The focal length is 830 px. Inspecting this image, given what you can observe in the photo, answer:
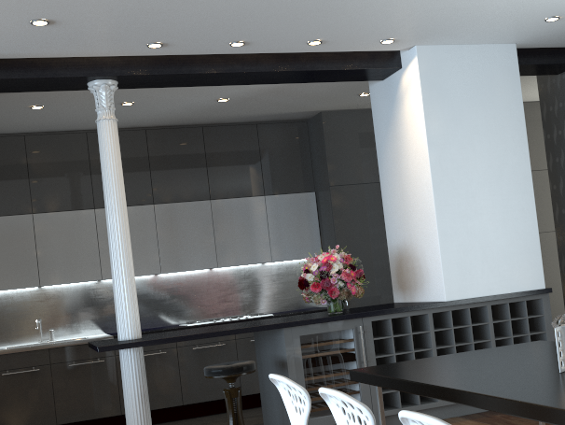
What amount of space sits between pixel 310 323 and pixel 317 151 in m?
3.24

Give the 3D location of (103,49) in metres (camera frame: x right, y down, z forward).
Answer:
(-1.25, -1.14, 5.90)

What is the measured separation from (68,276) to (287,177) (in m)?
2.54

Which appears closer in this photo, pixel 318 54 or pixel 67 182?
pixel 318 54

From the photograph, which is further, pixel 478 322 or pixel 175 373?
pixel 175 373

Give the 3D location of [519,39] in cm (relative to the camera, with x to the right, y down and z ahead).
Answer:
(196, -142, 685)

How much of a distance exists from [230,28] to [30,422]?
4.21 m

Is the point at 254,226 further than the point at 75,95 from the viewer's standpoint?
Yes

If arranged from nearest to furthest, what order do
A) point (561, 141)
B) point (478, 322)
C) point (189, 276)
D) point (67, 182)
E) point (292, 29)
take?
point (292, 29), point (478, 322), point (561, 141), point (67, 182), point (189, 276)

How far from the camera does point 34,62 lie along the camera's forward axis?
6083 millimetres

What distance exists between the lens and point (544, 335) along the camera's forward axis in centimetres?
682

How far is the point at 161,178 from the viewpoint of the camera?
8676mm

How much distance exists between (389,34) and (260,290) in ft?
12.5

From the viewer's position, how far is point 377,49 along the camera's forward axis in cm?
666

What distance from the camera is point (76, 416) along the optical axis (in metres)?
7.76

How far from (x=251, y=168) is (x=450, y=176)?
2.88 m

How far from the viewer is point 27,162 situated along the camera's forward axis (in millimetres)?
8307

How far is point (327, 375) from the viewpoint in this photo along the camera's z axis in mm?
6205

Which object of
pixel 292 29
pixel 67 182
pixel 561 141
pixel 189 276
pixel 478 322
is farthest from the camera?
pixel 189 276

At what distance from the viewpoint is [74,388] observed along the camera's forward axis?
25.5 ft

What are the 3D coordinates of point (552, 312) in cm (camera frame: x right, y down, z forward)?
(310, 115, 938)

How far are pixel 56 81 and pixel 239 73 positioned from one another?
1.38 meters

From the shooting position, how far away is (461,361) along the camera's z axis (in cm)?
417
